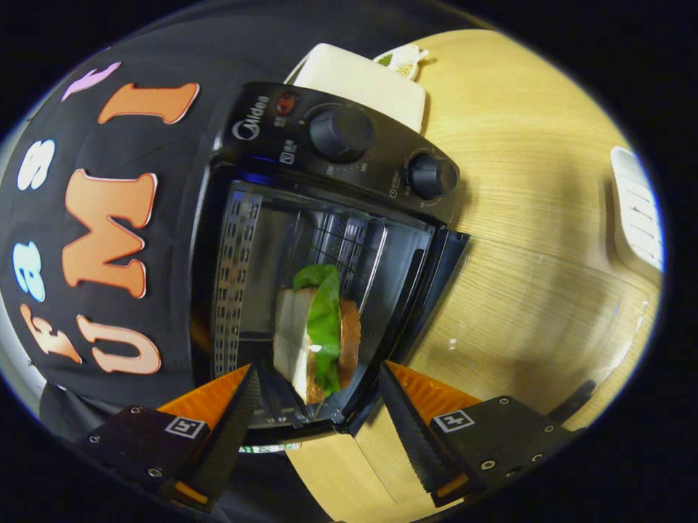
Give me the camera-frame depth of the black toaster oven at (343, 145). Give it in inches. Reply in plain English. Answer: About 4.0 inches.
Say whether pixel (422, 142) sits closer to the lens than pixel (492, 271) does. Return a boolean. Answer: True
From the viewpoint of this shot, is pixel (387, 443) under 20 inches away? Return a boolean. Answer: True
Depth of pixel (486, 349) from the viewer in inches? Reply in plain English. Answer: Pixel (486, 349) sits about 6.1 inches away.
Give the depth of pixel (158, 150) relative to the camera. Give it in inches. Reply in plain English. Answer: 14.0 inches from the camera.
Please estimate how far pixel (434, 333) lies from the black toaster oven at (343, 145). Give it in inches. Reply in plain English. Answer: Estimated: 7.5 inches.
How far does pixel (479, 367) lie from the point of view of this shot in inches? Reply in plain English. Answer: 6.0 inches, roughly.
